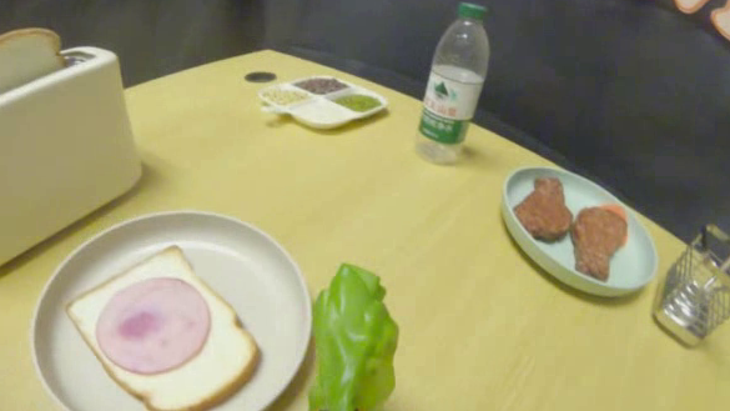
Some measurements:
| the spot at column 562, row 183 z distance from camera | 19.6 inches |
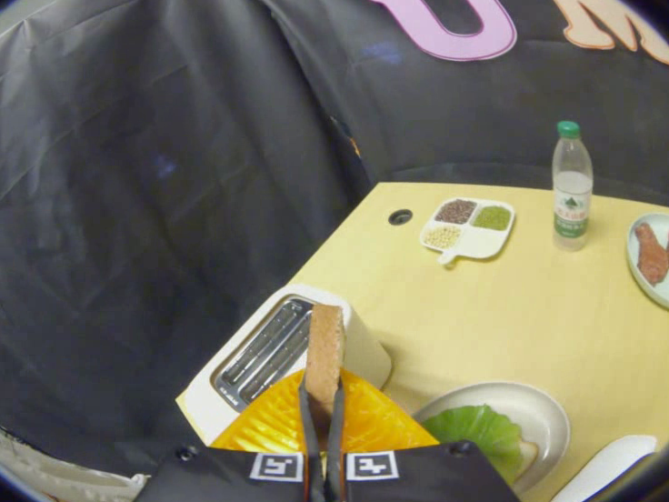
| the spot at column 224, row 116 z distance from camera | 28.5 inches |
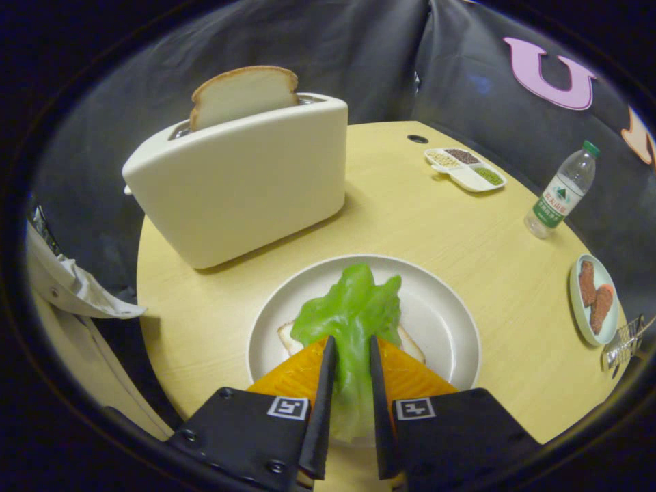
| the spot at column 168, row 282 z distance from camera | 9.5 inches |
